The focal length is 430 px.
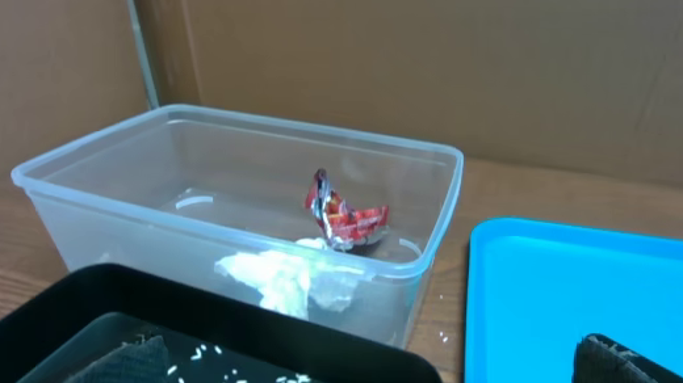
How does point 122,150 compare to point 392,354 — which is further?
point 122,150

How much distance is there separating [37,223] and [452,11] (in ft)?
1.703

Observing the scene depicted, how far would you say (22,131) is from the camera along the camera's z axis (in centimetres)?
56.8

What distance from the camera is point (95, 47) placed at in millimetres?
649

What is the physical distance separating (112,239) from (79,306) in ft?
0.173

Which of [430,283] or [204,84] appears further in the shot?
[204,84]

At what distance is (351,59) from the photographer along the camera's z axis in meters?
0.606

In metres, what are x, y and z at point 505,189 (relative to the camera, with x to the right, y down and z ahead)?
(0.203, -0.002, 0.515)

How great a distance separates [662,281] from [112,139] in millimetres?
516

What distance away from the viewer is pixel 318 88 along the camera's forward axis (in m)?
0.646

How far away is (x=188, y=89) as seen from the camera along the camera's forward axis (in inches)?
29.20

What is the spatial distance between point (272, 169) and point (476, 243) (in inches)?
8.59

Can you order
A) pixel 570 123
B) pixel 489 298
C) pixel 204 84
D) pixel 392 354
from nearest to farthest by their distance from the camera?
pixel 392 354
pixel 489 298
pixel 570 123
pixel 204 84

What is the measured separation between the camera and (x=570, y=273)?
1.228 ft

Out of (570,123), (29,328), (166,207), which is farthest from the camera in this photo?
(570,123)

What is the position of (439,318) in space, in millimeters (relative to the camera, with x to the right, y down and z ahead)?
(78, 100, 330)

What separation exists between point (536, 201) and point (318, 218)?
30.7 centimetres

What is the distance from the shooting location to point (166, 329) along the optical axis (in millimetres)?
319

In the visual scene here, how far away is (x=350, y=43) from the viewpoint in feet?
1.959

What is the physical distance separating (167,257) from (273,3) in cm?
43.6

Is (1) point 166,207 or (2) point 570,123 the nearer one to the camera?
(1) point 166,207

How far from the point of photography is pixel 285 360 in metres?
0.284

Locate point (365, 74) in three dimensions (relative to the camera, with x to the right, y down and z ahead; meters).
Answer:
(0.036, -0.166, 0.608)
